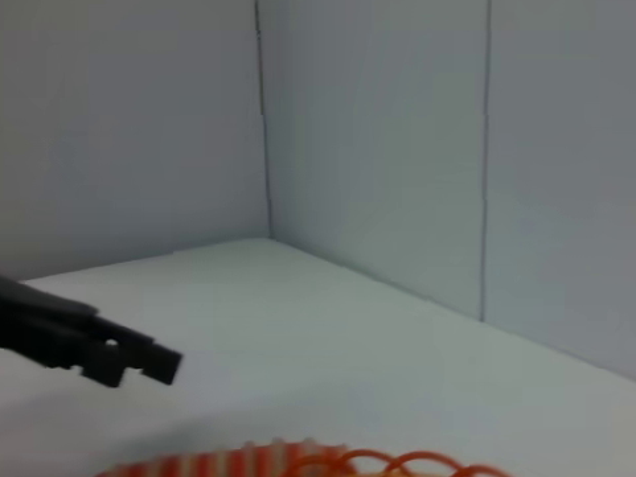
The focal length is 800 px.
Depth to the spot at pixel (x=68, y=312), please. It's 468 millimeters away.
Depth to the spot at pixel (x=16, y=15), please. It's 844 millimeters away.
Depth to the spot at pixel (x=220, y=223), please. It's 1014 millimeters away.
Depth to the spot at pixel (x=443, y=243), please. It's 740 millimeters away.
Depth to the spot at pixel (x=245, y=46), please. It's 975 millimeters away.
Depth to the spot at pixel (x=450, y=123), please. It's 698 millimeters away.
